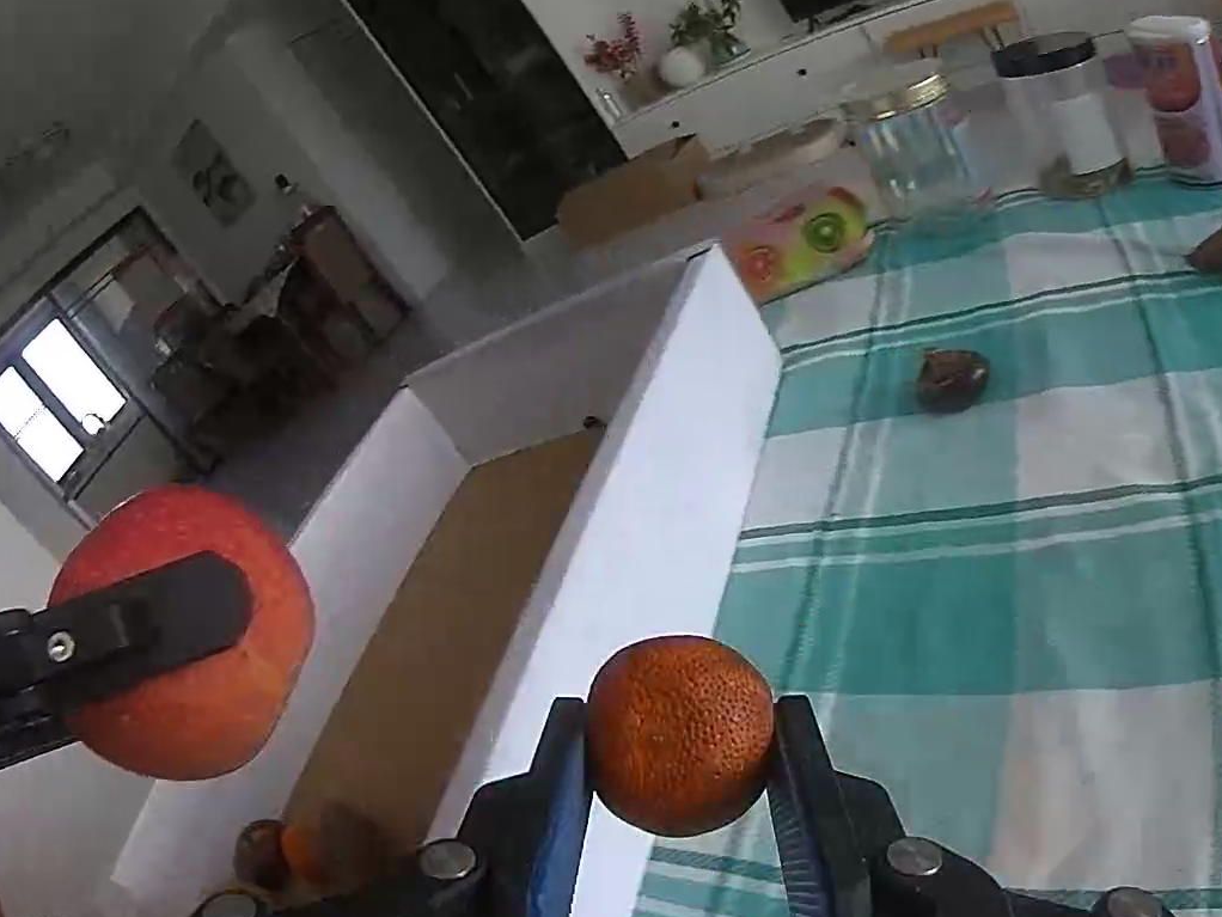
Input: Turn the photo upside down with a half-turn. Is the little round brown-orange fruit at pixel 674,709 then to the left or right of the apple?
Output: left
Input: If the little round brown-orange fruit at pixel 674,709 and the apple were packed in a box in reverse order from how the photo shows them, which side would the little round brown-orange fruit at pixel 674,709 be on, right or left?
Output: left
